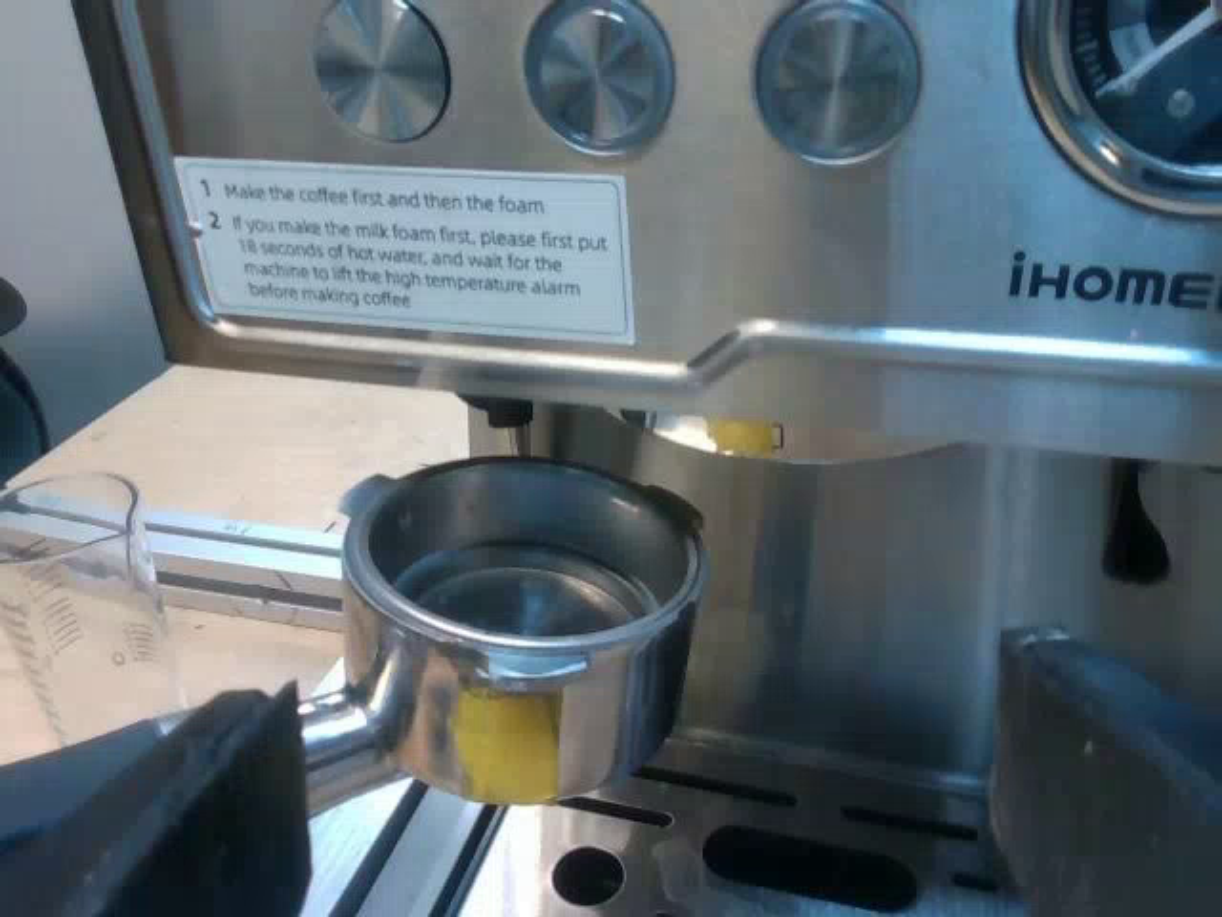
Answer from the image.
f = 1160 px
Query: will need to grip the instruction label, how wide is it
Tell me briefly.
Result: Roughly 2.5cm.
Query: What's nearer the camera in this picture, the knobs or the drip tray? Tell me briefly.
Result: The knobs, by the look of it.
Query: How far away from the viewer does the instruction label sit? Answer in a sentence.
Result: The depth is 17.1cm.
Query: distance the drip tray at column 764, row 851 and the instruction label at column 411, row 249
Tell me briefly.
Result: Close to 20.9cm.
